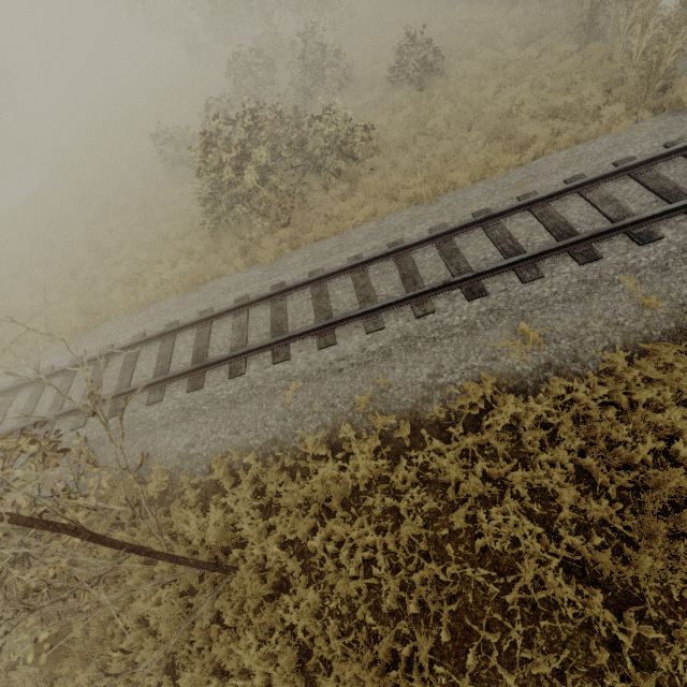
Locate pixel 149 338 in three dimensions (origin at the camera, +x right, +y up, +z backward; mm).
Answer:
(-4988, 124, -8844)

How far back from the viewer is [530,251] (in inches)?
259

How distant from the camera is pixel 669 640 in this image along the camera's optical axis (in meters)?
3.91

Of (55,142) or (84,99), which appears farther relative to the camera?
(84,99)

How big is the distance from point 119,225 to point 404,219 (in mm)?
13015

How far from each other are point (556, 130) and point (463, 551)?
417 inches

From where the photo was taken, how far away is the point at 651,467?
14.9 ft

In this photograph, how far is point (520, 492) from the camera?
16.8 ft

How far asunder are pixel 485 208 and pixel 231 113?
1277cm

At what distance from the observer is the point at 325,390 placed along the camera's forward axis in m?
6.66

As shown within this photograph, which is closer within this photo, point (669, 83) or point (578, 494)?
point (578, 494)

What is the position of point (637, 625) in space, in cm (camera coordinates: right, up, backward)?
(346, -332, -405)

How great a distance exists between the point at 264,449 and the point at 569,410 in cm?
528

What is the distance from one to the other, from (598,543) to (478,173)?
8749 mm

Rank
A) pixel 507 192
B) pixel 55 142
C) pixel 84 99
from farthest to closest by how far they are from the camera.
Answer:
1. pixel 84 99
2. pixel 55 142
3. pixel 507 192

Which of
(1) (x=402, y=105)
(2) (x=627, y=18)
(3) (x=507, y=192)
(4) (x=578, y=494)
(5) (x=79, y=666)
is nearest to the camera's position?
(4) (x=578, y=494)

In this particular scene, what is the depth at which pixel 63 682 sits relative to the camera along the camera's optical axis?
5418mm

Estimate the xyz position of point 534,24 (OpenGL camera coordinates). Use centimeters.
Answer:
(760, 1273, -1370)

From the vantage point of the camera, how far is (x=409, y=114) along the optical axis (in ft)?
42.7

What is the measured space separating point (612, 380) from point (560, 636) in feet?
11.9

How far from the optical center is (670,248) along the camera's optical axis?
6.00m

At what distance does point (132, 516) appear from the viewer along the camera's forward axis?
6609 millimetres
